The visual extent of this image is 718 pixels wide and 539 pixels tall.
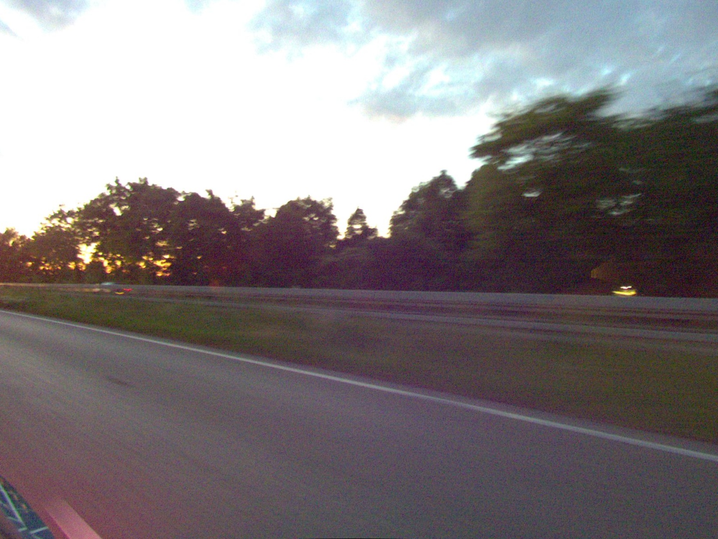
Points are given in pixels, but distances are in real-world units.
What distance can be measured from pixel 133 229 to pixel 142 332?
34.1 metres

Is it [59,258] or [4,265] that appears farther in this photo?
[4,265]

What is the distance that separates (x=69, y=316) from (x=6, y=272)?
270 feet

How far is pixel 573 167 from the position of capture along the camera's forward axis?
17.8 meters

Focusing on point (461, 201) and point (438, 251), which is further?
point (461, 201)

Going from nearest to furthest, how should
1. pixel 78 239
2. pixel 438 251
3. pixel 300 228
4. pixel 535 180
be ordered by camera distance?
pixel 535 180 → pixel 438 251 → pixel 300 228 → pixel 78 239

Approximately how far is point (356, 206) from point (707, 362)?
3950 cm

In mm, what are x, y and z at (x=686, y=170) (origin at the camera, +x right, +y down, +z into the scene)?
(10820, -3190, 14791)

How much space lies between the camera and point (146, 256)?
132ft

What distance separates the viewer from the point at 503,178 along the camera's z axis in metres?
18.9

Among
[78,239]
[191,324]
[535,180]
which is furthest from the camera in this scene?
[78,239]

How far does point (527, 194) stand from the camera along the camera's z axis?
19310 millimetres

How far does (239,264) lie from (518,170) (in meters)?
25.3

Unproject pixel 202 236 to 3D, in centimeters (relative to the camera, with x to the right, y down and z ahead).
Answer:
(-1282, -263, 3656)

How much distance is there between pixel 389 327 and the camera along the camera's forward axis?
8.74 metres

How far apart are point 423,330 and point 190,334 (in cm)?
544

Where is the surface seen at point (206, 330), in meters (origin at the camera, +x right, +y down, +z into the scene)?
(-3.62, 1.40, 10.63)

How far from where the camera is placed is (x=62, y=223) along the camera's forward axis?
2184 inches

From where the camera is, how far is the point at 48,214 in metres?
59.1

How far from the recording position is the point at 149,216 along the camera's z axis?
4128cm

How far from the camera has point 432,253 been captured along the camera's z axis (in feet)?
86.0

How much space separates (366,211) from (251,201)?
1092 cm

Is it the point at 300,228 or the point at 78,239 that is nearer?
the point at 300,228
